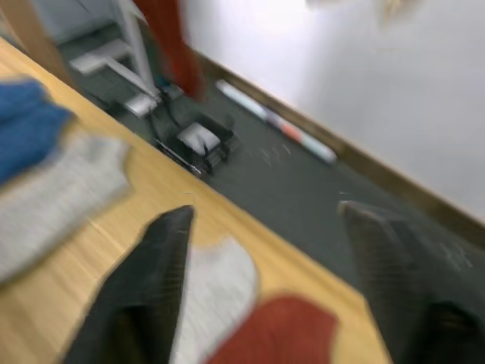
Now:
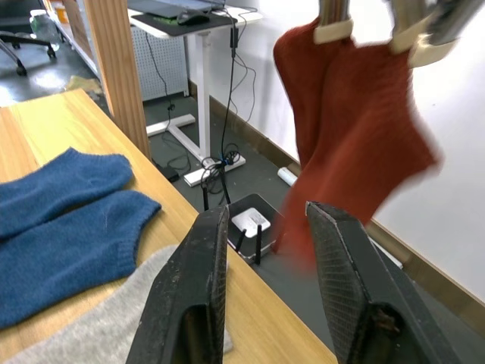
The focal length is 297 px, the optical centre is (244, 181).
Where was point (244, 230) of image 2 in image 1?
[193, 146]
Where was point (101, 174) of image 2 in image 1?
[18, 96]
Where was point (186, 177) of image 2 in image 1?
[128, 105]
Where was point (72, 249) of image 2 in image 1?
[7, 152]
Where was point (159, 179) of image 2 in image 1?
[71, 93]
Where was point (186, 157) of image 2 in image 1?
[125, 86]
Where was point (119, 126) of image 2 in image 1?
[30, 55]
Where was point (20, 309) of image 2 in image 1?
out of view
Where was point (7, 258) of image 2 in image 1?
out of view
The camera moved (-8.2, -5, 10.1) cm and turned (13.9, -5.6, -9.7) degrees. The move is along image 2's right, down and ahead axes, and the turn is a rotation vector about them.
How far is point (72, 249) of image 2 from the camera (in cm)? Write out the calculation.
Same point in image 1: (7, 152)
Lens distortion: too large to triangulate
Depth by eye ≈ 25.0 cm
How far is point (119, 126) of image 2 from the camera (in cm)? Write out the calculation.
Same point in image 1: (30, 55)
Lens distortion: too large to triangulate
Depth by eye ≈ 44.8 cm
